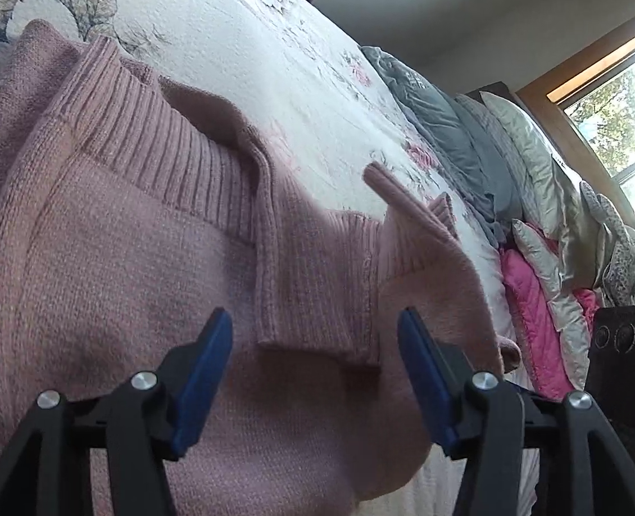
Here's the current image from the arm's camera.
From the viewpoint of this photo, pixel [428, 74] is 1958 mm away.
From the look of it, pixel [540, 46] is 1433 mm from the camera.
The camera is separated from pixel [319, 279] by 220 mm.
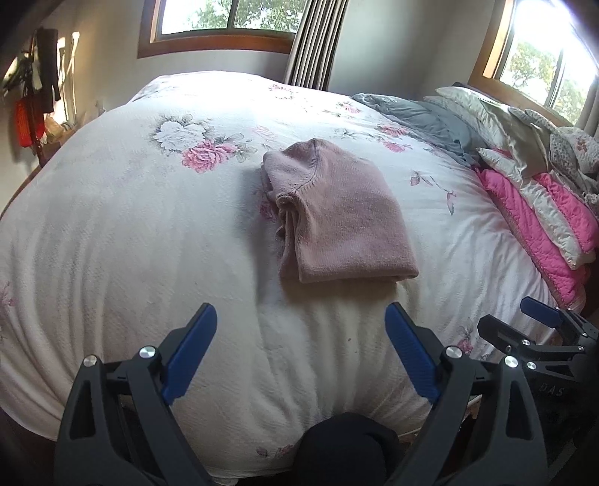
From the viewpoint of this photo, pixel [183, 250] is 265 mm away.
From the look of it, pixel [117, 348] is 174 mm from the camera.
The camera is separated from pixel [274, 118] by 628 mm.
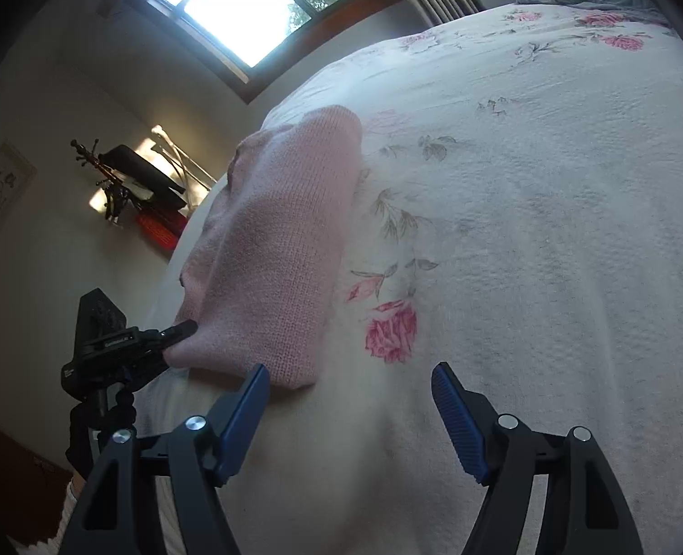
From the viewpoint of this photo, pixel [264, 491] is 142 mm away.
From the look of it, pixel [443, 454] is 113 mm from the camera.
The camera is separated from pixel [552, 139] by 156 mm.
